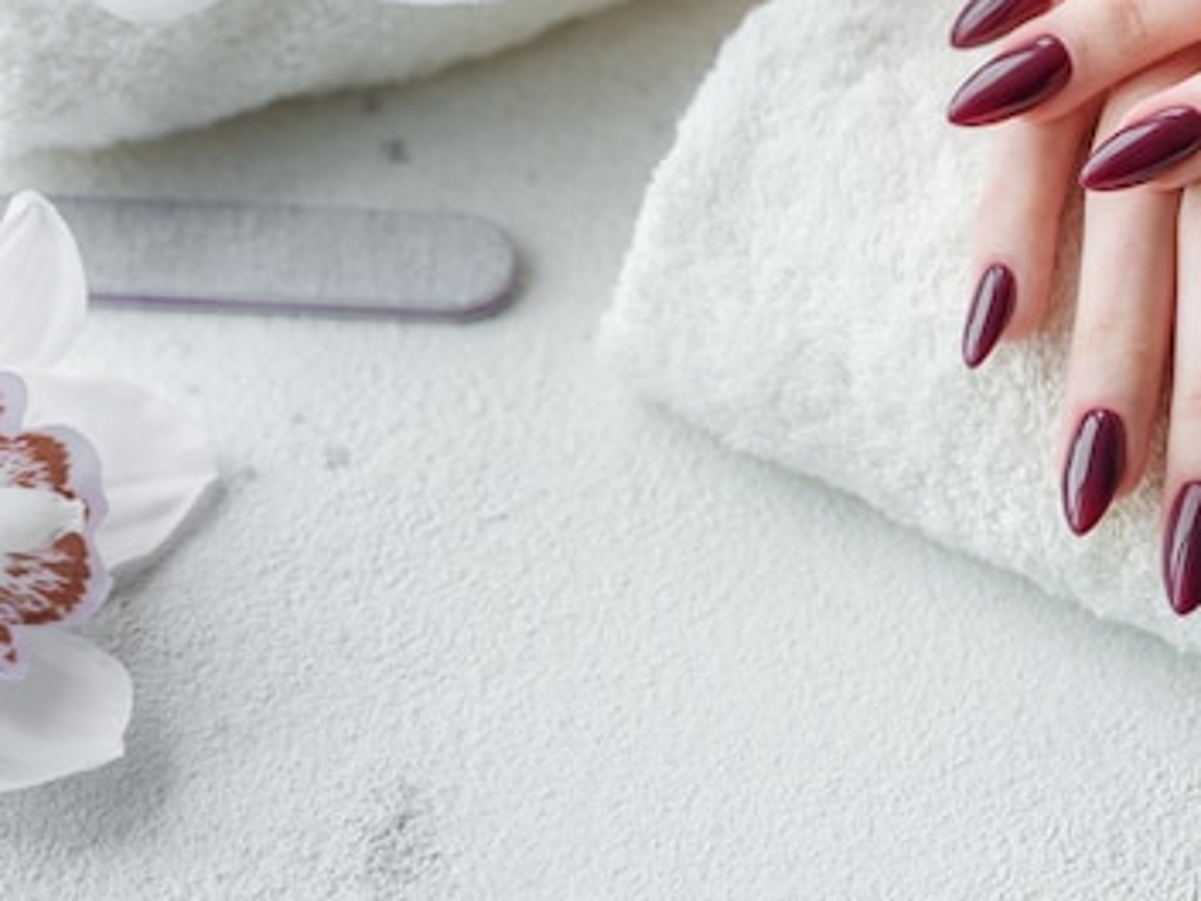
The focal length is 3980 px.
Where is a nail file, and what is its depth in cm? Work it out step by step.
Pixel: (291, 257)
Edge pixels: (76, 240), (516, 271)
Size in the image = sqrt((516 - 76)**2 + (271 - 240)**2) = 441 px
Real size ~ 8.6 cm
Distance = focal length * real size / size in the image = 3980 * 8.6 / 441 = 77.6 cm
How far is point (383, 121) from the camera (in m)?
0.801
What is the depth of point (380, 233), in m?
0.780
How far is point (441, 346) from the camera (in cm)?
76.7
